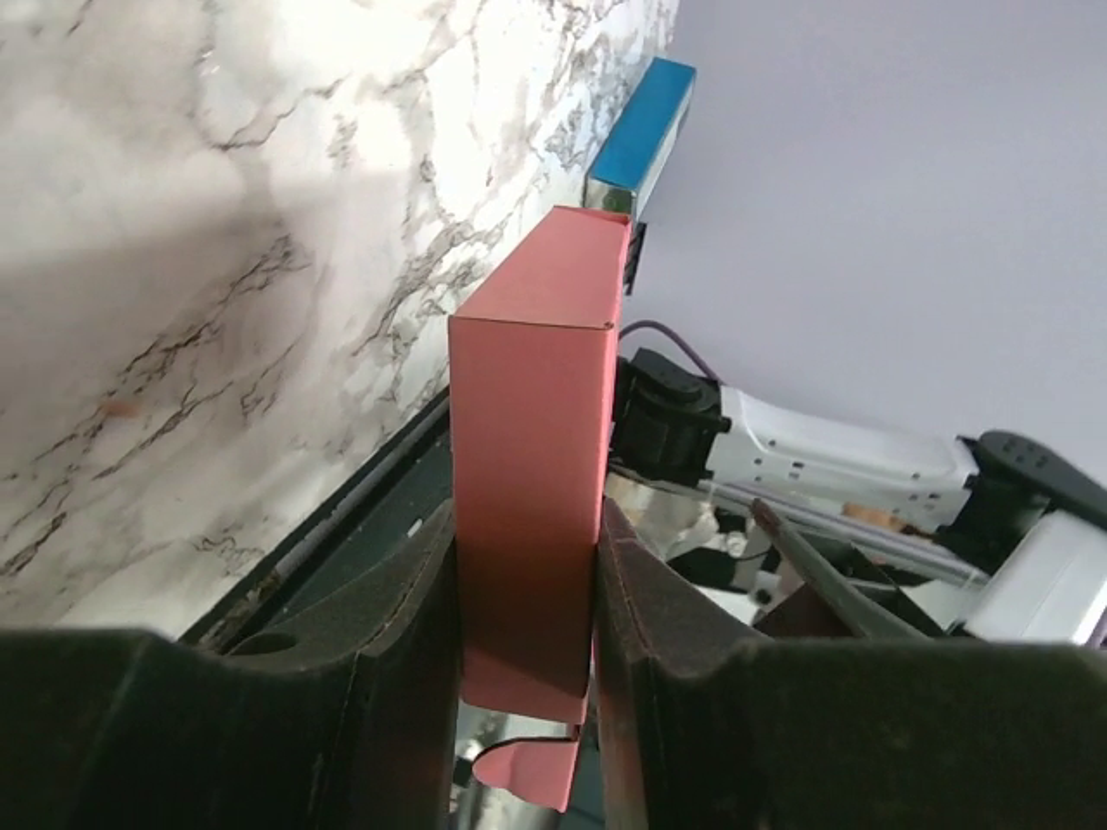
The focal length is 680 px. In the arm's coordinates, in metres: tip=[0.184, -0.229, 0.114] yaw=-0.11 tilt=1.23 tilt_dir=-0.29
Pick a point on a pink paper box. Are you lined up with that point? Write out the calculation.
Pink paper box: at (537, 332)
Going straight down, the gripper lands at: (141, 378)
Gap right in the image ≈ 0.002 m
Gap up in the image ≈ 0.061 m
Image right, in the arm's axes = (cos(yaw), sin(yaw)) = (cos(-0.11), sin(-0.11)) = (0.994, -0.110)
Image up, in the arm's axes = (-sin(yaw), cos(yaw)) = (0.110, 0.994)
Move = gap right · image right + gap up · image up = 0.002 · (0.994, -0.110) + 0.061 · (0.110, 0.994) = (0.009, 0.060) m
Target = tip + move = (0.184, -0.229) + (0.009, 0.060) = (0.193, -0.169) m
Distance to move = √(0.009² + 0.060²) = 0.061 m
Lined up (within 0.02 m)? 0.061 ≥ 0.02, so no
